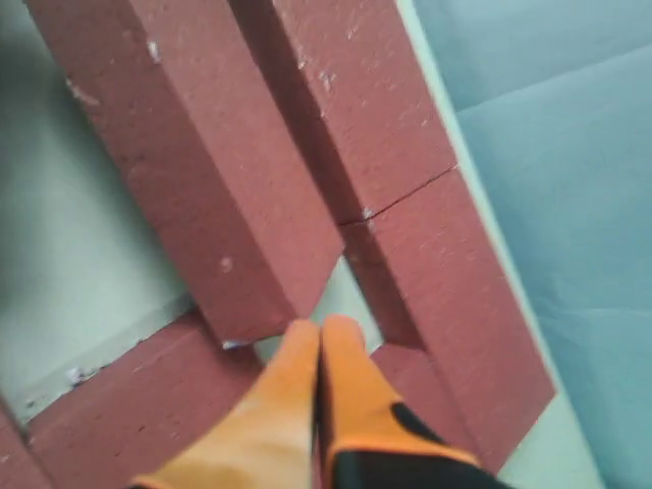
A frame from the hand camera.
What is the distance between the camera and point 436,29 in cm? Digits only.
51.3
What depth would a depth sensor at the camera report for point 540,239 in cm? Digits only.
52.5
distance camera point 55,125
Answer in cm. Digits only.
29.4
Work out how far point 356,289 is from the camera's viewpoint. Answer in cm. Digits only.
40.6
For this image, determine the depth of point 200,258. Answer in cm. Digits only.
26.9
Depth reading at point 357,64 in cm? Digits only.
37.2
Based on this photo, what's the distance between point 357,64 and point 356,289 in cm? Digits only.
17.4
